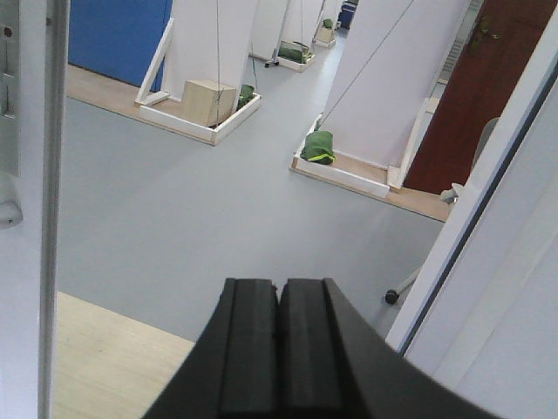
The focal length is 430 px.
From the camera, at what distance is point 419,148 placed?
9.275ft

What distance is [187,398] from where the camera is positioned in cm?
7.3

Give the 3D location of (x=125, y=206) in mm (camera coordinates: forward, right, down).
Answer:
(1920, -669, 58)

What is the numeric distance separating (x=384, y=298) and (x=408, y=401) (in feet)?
6.002

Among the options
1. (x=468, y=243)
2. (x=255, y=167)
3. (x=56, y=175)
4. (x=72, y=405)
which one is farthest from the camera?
(x=255, y=167)

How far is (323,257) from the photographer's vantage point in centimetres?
195.8

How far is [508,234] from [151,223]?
1.665 metres

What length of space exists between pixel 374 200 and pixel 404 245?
18.32 inches

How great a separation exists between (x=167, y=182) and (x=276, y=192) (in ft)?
1.954

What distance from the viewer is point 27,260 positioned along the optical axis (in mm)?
499

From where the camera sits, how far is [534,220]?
0.358 metres

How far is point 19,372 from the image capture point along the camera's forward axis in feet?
1.927

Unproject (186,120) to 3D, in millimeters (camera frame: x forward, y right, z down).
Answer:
(2812, -584, -481)

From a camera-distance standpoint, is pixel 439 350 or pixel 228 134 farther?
pixel 228 134

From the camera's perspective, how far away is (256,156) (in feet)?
9.077

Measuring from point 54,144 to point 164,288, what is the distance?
3.857 feet

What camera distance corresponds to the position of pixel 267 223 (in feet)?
6.852

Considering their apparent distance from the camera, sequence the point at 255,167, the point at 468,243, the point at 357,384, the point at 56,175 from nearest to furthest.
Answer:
the point at 357,384
the point at 468,243
the point at 56,175
the point at 255,167

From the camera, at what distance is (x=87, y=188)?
1.982m

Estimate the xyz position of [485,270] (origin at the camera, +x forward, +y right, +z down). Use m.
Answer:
(0.382, 0.186, 0.068)

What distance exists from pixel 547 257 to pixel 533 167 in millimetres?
85

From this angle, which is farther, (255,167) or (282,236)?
(255,167)

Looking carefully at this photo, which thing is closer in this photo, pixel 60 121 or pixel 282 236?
pixel 60 121
